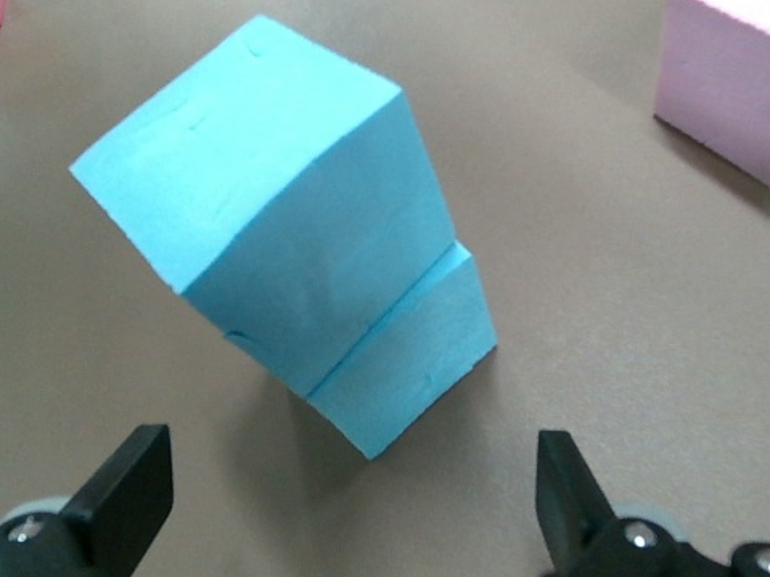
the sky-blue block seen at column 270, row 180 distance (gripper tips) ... 3.2 in
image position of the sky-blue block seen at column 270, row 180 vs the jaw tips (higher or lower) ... higher
